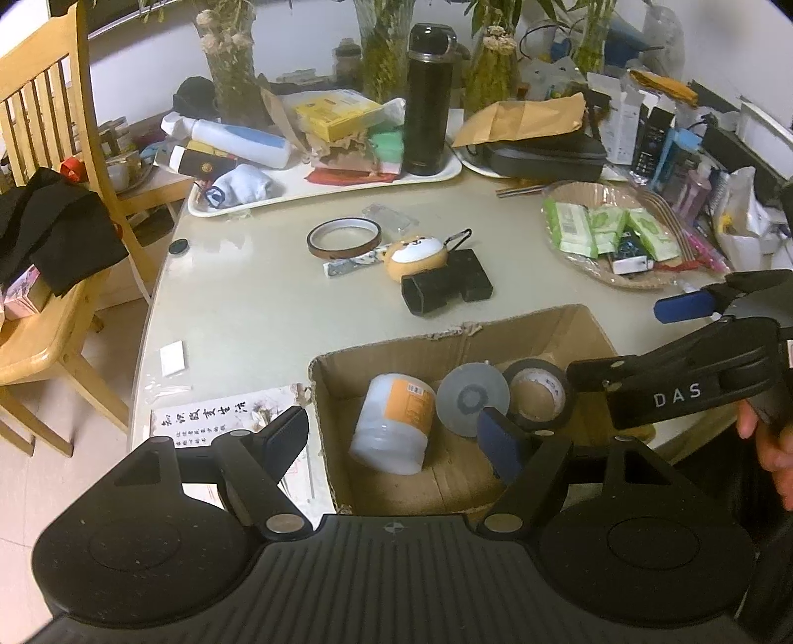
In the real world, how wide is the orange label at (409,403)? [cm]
Roughly 3.4 cm.
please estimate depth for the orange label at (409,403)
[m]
Roughly 0.255 m.
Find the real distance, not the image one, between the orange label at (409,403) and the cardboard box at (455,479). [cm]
Roughly 7.9 cm.
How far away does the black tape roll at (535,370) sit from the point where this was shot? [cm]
Roughly 31.3 cm.
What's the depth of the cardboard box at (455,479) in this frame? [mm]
Roughly 272 mm.
